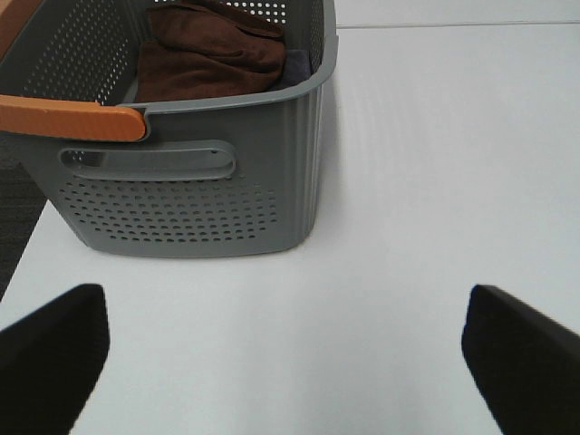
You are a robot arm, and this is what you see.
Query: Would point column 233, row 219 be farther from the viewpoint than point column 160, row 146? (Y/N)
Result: Y
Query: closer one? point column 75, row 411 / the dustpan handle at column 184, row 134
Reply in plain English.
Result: This photo doesn't show any dustpan handle.
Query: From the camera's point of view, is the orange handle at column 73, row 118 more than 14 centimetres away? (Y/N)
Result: Y
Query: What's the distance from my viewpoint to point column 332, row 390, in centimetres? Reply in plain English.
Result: Roughly 32.4 centimetres from the viewpoint.
